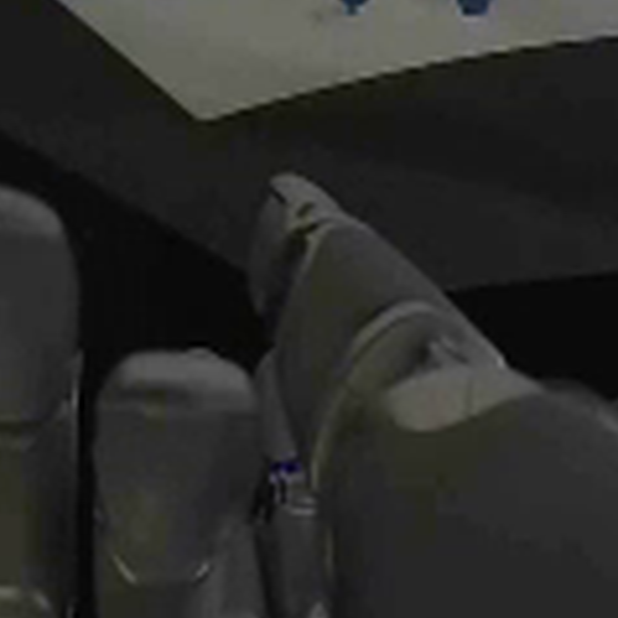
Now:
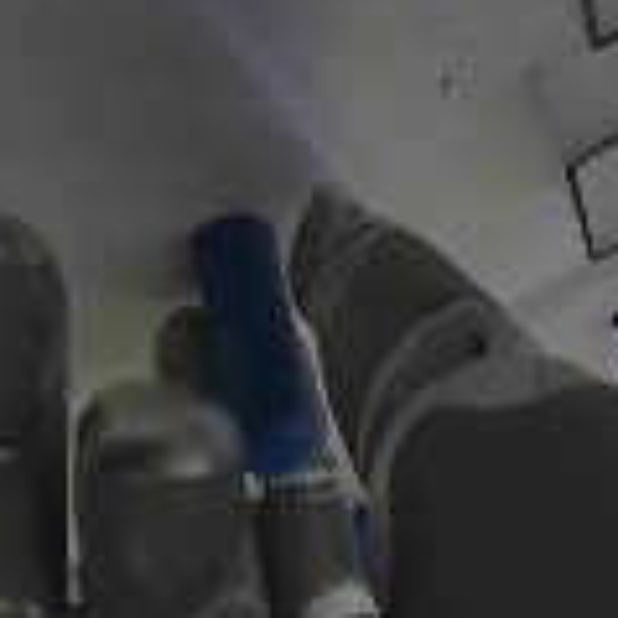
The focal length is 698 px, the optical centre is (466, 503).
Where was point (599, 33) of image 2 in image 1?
out of view
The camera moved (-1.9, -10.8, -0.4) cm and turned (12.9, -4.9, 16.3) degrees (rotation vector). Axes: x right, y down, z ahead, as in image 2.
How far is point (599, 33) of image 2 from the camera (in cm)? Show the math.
Match in image 1: out of view, so can't triangulate
Estimated depth ≈ 11.5 cm
